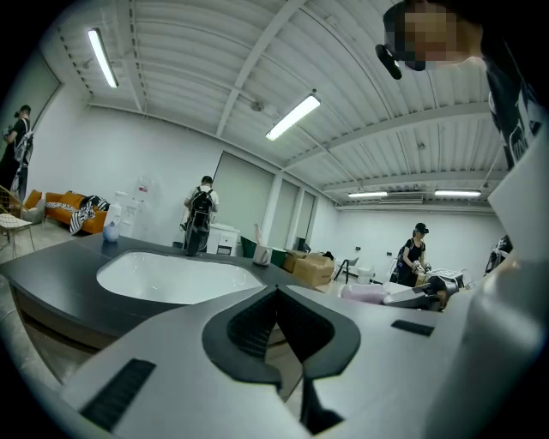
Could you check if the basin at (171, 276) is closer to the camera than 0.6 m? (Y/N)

Y

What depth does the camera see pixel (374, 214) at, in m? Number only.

3.90

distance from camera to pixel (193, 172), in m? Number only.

2.54

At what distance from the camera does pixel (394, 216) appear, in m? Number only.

3.34

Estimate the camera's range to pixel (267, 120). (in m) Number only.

2.17

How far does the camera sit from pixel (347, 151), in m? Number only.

2.40

